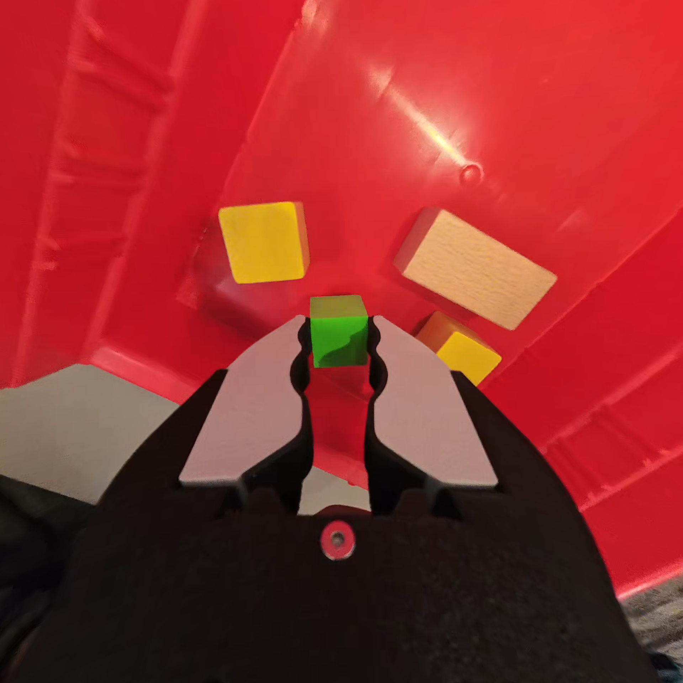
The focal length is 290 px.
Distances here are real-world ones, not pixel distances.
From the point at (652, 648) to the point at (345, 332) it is 140 inches.
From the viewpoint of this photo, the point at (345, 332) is 5 inches away.
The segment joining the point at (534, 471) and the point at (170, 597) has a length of 3 inches.
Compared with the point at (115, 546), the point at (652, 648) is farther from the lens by 76 inches.
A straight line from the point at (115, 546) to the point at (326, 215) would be 5 inches long.
